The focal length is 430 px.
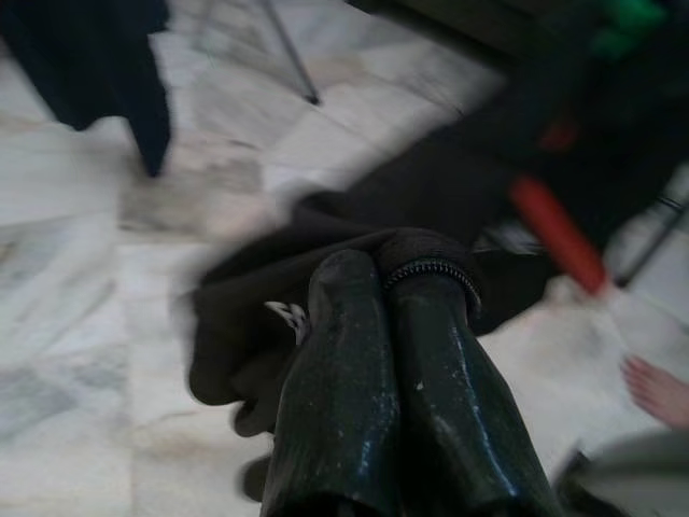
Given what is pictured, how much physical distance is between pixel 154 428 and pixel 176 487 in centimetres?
9.4

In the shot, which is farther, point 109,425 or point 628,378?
point 628,378

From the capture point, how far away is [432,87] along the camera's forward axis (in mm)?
1184

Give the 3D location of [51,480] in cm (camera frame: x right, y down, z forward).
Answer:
(-41.9, 31.6, 61.1)

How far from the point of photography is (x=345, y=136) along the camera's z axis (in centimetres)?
104.7

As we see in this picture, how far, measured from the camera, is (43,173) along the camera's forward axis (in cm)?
90.9

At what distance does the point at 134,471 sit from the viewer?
62.7 cm

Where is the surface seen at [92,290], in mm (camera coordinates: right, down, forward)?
(-462, 56, 782)

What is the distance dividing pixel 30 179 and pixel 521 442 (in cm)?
109.8

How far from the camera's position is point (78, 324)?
2.435ft

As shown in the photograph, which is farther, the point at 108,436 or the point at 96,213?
the point at 96,213

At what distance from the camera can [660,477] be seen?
0.276 metres

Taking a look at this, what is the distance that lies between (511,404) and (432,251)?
3.3cm

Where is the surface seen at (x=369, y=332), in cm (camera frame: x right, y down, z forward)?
(0.4, 1.1, 6.6)

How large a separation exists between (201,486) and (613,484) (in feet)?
1.768

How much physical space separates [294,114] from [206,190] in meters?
0.315

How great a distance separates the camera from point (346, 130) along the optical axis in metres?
1.058

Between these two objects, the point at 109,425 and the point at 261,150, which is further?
the point at 261,150

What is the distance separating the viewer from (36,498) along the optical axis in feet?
1.965

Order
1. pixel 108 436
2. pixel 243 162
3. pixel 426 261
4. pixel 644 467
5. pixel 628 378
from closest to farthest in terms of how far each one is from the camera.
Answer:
pixel 426 261 < pixel 644 467 < pixel 108 436 < pixel 628 378 < pixel 243 162

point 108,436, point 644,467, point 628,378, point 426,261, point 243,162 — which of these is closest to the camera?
point 426,261

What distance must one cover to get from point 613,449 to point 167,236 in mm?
788

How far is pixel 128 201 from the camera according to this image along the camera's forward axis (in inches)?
34.92
